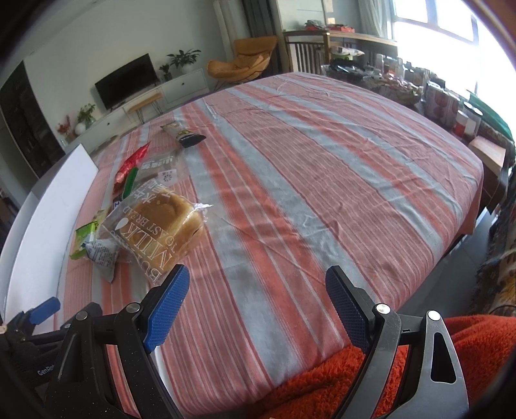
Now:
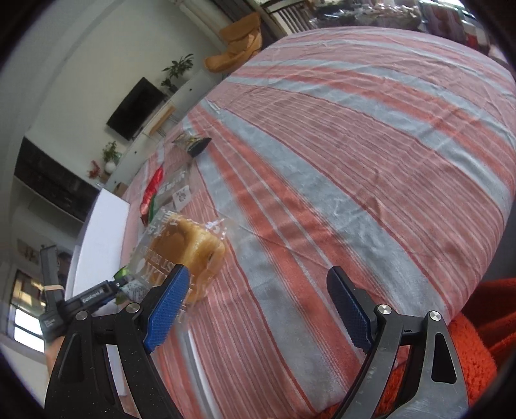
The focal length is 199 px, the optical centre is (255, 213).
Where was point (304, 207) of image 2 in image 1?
[279, 215]
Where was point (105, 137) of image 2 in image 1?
[88, 97]
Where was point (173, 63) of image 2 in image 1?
[180, 52]
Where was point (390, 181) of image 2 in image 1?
[350, 213]
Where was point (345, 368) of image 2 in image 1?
[301, 344]
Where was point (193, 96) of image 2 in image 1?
[183, 91]
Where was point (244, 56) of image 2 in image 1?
[246, 72]
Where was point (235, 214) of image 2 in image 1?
[217, 206]
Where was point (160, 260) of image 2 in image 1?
[146, 223]
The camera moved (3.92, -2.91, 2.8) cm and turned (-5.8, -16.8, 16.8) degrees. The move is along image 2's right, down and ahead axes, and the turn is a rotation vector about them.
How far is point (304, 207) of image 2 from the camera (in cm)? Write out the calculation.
In image 1: (279, 215)
Lens distortion: small
Without the rotation = (279, 215) rotated by (5.8, 16.8, -16.8) degrees = (338, 178)
Shift in x = 338 − 304 = 34 px
Pixels from centre = 338 − 255 = 83 px
Depth = (focal length × move right − pixels from centre × move ahead) ÷ shift = (199 × 3.92 − 83 × 2.8) ÷ 34 = (780.08 − 232.4) ÷ 34 = 547.68 ÷ 34 = 16.1 cm
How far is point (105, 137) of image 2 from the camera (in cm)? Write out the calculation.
In image 1: (88, 97)
Lens distortion: too large to triangulate
Depth ≈ 218.8 cm
